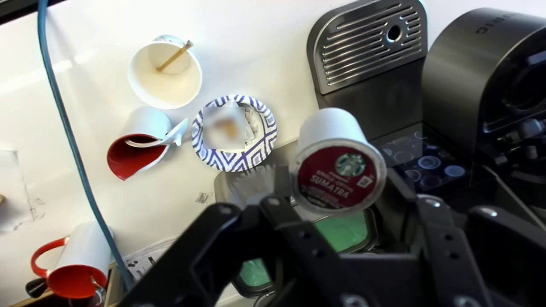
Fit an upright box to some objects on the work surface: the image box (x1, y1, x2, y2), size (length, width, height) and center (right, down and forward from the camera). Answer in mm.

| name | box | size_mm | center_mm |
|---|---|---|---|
| white paper cup | [128, 35, 202, 110] | [90, 83, 117] | [-148, -122, 441] |
| patterned paper bowl | [192, 95, 277, 172] | [147, 143, 34] | [-70, -39, 566] |

